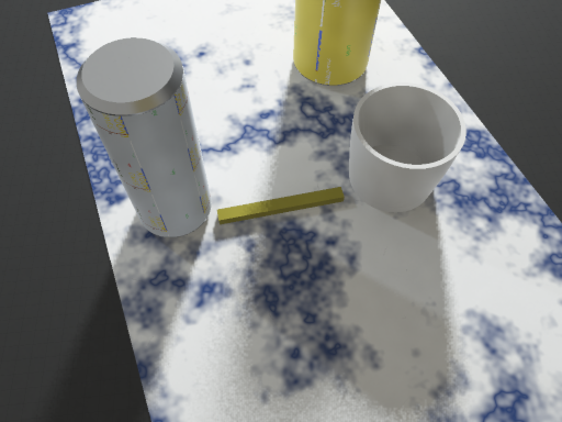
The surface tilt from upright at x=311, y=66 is 0 deg.
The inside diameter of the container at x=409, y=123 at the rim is 67mm.
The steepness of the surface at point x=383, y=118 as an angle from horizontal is 85 deg.
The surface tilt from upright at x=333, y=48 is 0 deg.
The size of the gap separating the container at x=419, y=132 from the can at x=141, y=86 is 100mm.
